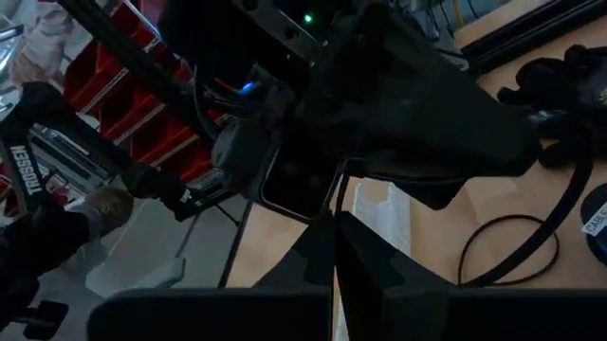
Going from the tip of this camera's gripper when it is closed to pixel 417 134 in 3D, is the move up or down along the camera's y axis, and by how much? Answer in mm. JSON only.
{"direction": "up", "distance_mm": 32}

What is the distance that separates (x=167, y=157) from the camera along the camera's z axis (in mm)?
2331

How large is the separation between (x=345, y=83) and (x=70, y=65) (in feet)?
8.46

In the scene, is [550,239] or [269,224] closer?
[550,239]

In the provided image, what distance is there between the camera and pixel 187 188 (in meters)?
0.76

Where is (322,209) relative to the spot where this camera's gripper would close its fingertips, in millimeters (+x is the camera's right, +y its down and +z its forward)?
(0, 5, 80)

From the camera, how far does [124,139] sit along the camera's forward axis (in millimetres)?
2191

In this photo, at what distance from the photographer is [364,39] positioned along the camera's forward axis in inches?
4.90

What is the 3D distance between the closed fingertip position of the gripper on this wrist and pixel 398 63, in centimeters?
6.7

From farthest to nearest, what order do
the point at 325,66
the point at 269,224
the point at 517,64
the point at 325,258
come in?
the point at 269,224 > the point at 517,64 > the point at 325,66 > the point at 325,258

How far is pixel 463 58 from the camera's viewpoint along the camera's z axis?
46.2cm

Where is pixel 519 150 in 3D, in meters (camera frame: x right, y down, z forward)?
(0.063, -0.006, 0.090)

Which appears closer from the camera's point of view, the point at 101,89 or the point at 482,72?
the point at 482,72

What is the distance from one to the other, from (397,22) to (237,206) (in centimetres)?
58.2

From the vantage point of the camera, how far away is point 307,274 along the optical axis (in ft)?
0.21

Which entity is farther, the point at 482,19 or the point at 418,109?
the point at 482,19

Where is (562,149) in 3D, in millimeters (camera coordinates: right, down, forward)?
(245, -21, 291)

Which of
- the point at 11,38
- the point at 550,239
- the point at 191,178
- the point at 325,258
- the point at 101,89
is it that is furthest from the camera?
the point at 11,38

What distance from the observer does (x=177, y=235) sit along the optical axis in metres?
2.47

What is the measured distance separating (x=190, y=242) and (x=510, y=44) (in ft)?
7.53

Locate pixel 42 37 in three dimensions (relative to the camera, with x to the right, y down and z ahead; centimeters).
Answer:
(-152.4, -77.4, 175.2)

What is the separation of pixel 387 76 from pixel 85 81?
2528 millimetres

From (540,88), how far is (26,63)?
8.317ft

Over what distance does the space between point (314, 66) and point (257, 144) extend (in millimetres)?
59

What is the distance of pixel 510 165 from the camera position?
0.09 m

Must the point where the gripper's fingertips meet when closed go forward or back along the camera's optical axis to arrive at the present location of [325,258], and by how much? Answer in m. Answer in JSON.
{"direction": "back", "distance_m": 0.039}

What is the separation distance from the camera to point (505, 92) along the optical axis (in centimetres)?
37.5
